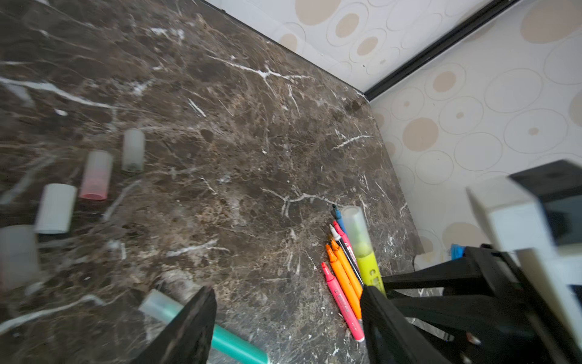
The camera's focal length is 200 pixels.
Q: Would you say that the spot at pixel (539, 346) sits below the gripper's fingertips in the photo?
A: yes
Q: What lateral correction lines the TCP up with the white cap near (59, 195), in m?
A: left 0.162 m
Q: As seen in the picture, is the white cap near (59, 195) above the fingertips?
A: yes
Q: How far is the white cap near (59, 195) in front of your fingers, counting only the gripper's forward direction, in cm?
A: 6.2 cm
